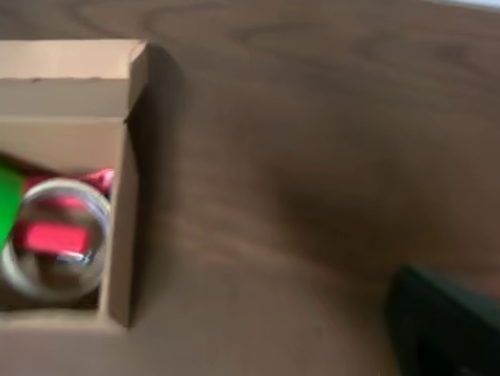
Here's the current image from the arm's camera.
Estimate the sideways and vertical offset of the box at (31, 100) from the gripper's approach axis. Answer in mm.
left by 131; down by 60
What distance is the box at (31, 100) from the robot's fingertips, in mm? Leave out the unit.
314
